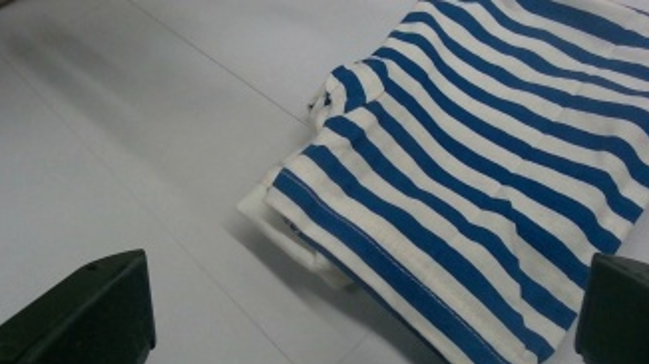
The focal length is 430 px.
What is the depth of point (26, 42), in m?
0.301
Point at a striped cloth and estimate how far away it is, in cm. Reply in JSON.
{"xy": [508, 126], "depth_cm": 20.2}
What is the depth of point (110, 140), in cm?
24.7
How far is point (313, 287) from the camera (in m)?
0.191
